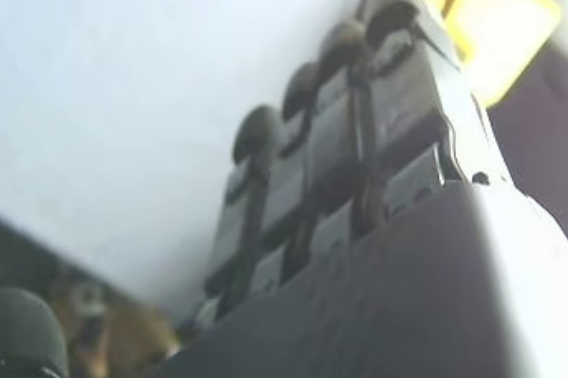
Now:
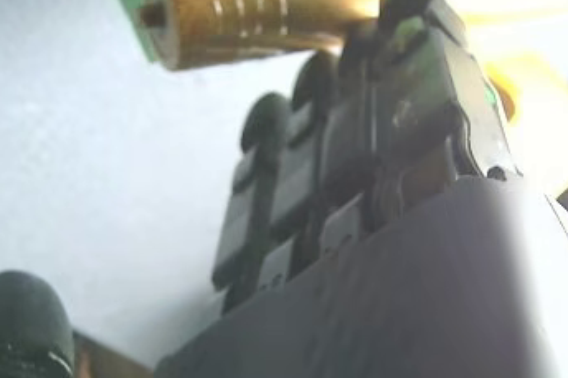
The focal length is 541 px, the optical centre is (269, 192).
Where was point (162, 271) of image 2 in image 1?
[147, 192]
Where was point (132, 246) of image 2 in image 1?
[115, 164]
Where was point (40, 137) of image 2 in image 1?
[14, 41]
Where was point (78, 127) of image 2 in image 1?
[49, 30]
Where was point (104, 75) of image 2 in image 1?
out of view
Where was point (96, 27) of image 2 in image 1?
out of view
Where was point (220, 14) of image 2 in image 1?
out of view
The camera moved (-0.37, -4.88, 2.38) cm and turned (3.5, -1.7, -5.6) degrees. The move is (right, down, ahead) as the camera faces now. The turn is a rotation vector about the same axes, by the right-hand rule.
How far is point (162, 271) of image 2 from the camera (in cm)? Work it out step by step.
Match in image 1: (147, 192)
Lens distortion: small
With the camera's turn undone = (147, 192) rotated by (-3.5, 1.7, 5.6) degrees = (163, 214)
Shift in y = 214 - 271 = -57 px
Pixels from centre = 214 - 192 = 22 px
Depth = (focal length · move down - pixels from centre · move ahead) / shift = (541 · (-4.88) - 22 · 2.38) / (-57) = (-2640.08 - 52.36) / (-57) = -2692.44 / (-57) = 47.2 cm
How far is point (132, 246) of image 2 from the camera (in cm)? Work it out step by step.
Match in image 1: (115, 164)
Lens distortion: small
With the camera's turn undone = (115, 164) rotated by (-3.5, 1.7, 5.6) degrees = (134, 183)
Shift in y = 183 - 246 = -63 px
Pixels from centre = 183 - 192 = -9 px
Depth = (focal length · move down - pixels from centre · move ahead) / shift = (541 · (-4.88) - (-9) · 2.38) / (-63) = (-2640.08 - (-21.42)) / (-63) = -2618.66 / (-63) = 41.6 cm
